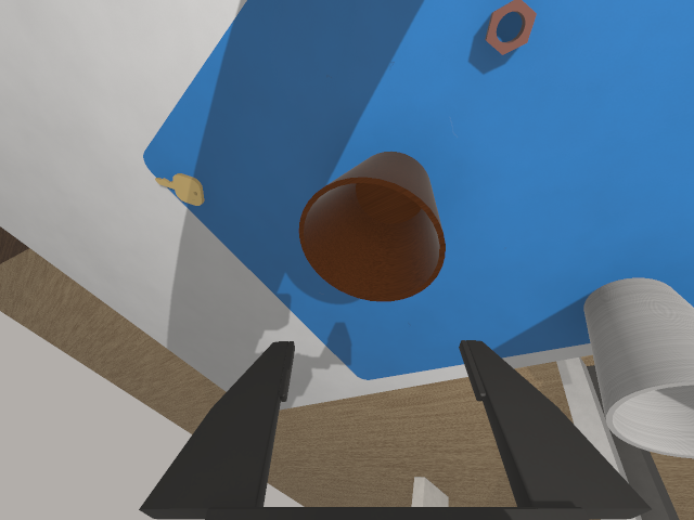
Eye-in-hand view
Between the key at (184, 187) and the cup at (375, 230), the distance is 18.1 cm.
The camera's distance to the cup at (375, 230) comes out to 23.4 cm.
Relative to the nut at (522, 35), the surface at (318, 132) is further back by 6.8 cm.
Looking at the key at (184, 187) and the surface at (630, 196), what sits nearer the lens is the surface at (630, 196).
The surface at (428, 369) is at a depth of 34.6 cm.
Looking at the surface at (262, 68) and the surface at (261, 146), the one further back is the surface at (261, 146).
